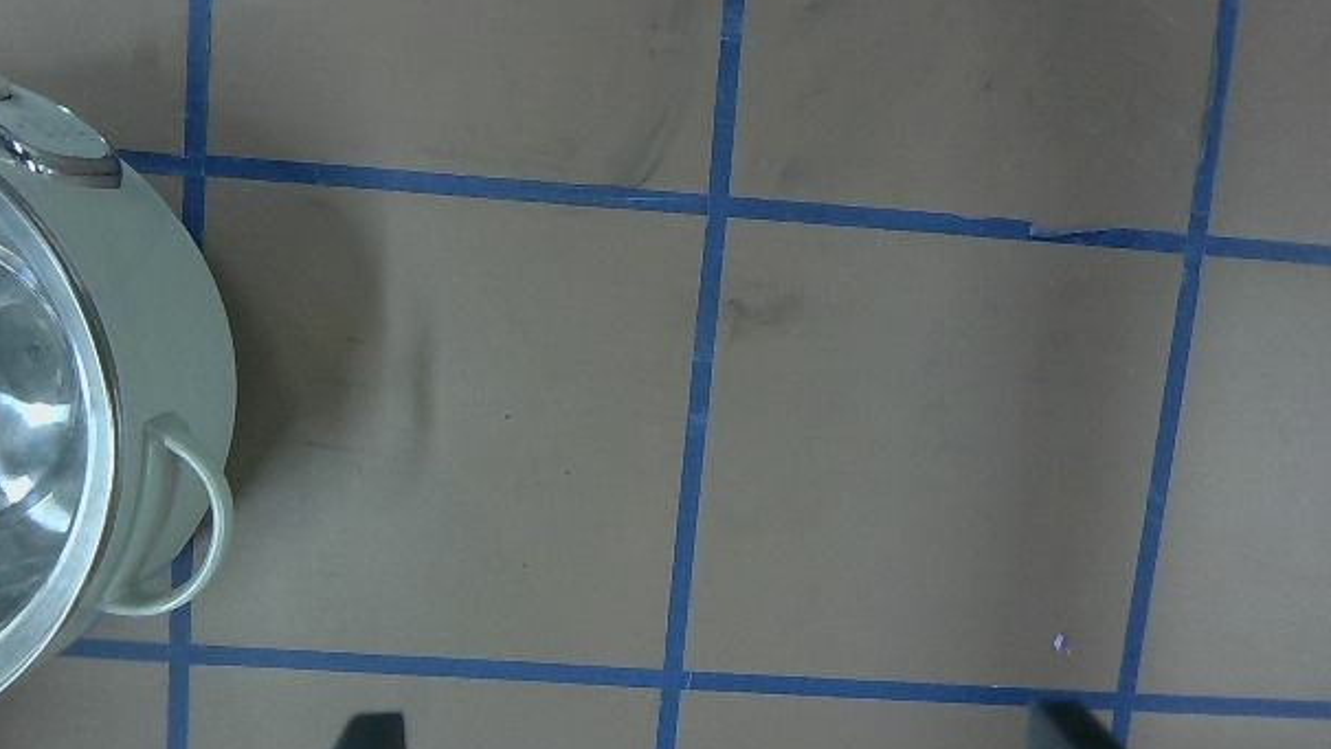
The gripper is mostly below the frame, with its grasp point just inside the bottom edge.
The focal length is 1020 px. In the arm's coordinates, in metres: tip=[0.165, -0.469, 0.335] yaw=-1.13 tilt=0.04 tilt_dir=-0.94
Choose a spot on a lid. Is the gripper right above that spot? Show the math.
Lid: at (20, 416)
Spot straight below the gripper: (630, 413)
Offset right in the picture: about -0.266 m
Offset up in the picture: about 0.012 m
Picture right, in the arm's axes = (cos(yaw), sin(yaw)) = (cos(-1.13), sin(-1.13)) = (0.427, -0.904)
Picture up, in the arm's axes = (-sin(yaw), cos(yaw)) = (0.904, 0.427)
Move = offset right * picture right + offset up * picture up = -0.266 * (0.427, -0.904) + 0.012 * (0.904, 0.427) = (-0.103, 0.246) m
New position = tip + move = (0.165, -0.469) + (-0.103, 0.246) = (0.062, -0.223) m
Length of the move = sqrt((-0.103)^2 + 0.246^2) = 0.267 m
Lined up (within 0.02 m)? 0.267 >= 0.02, so no
